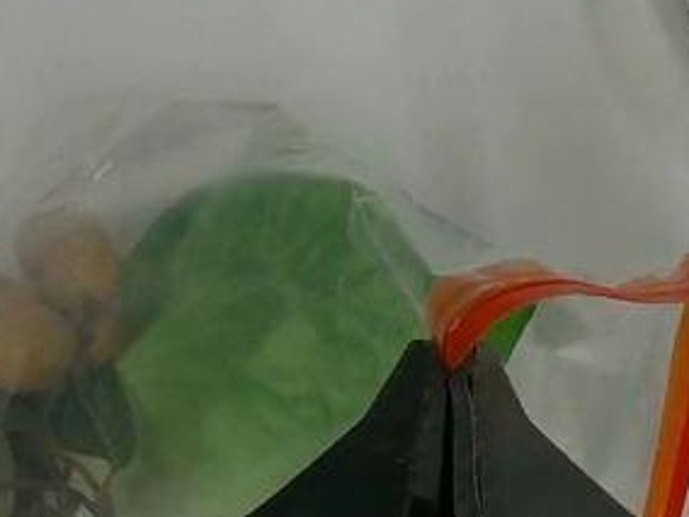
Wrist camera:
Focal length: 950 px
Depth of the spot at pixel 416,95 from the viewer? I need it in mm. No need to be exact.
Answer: 409 millimeters
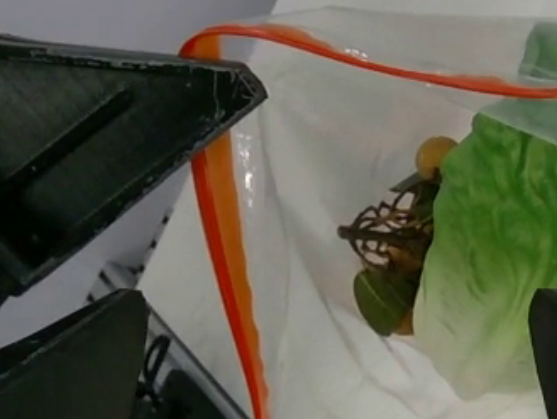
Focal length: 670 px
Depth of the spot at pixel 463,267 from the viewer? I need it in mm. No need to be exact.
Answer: 286 millimeters
